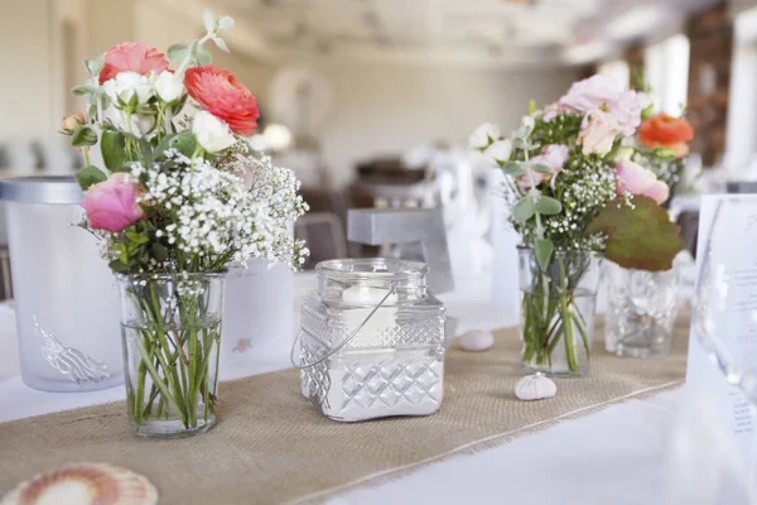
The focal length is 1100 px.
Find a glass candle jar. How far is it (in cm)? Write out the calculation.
Pixel: (372, 341)
Endpoints: (365, 259), (380, 417)
Apparent size = √((380 − 365)² + (417 − 259)²) = 159 px
Actual size ≈ 11.1 cm
Distance from the camera = focal length × actual size / apparent size = 1100 × 11.1 / 159 = 76.8 cm
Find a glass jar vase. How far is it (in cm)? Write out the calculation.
Pixel: (172, 351)
Endpoints: (169, 437), (172, 275)
Apparent size = √((172 − 169)² + (437 − 275)²) = 162 px
Actual size ≈ 10.7 cm
Distance from the camera = focal length × actual size / apparent size = 1100 × 10.7 / 162 = 72.7 cm
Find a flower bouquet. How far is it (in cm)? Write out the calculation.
Pixel: (177, 212)
Endpoints: (173, 46), (184, 432)
Apparent size = √((184 − 173)² + (432 − 46)²) = 386 px
Actual size ≈ 25.2 cm
Distance from the camera = focal length × actual size / apparent size = 1100 × 25.2 / 386 = 71.8 cm
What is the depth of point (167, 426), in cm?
73.5
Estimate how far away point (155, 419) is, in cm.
73.6
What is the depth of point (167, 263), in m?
0.72
